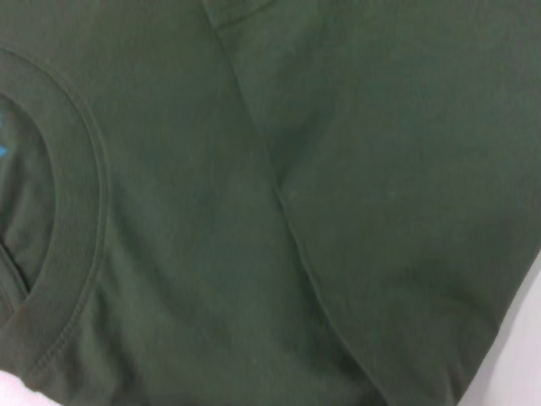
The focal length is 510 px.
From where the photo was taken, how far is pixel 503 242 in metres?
0.209

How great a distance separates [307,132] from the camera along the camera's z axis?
22.6 cm

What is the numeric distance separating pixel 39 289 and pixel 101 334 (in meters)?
0.035

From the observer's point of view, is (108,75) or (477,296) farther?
(108,75)

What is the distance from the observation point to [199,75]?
238mm

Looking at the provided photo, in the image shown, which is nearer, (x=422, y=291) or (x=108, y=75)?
(x=422, y=291)

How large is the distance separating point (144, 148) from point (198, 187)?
0.032 metres

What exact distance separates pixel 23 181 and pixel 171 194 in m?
0.071

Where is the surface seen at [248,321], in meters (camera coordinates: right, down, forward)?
(-0.011, 0.049, 0.215)

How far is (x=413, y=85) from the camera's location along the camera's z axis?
225 millimetres

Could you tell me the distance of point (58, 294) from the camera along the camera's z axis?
0.224 meters

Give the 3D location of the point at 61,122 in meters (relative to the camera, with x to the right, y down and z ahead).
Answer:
(-0.100, -0.039, 0.242)

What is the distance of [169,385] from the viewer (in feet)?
0.698

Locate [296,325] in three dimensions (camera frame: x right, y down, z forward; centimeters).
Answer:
(0.9, 5.0, 21.3)

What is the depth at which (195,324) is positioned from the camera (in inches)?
8.52

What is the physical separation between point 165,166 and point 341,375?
11.8cm

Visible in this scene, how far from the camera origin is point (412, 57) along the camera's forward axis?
0.744 feet

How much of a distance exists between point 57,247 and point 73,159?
0.041m

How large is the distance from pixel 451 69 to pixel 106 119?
15.8 centimetres

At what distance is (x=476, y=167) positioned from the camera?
0.215 m
